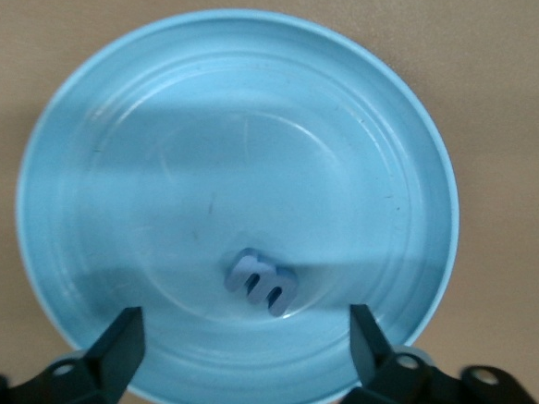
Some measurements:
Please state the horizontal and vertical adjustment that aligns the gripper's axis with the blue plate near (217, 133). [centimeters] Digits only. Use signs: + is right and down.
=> -1.4, -8.2
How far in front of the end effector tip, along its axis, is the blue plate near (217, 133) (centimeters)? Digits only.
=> 1.3
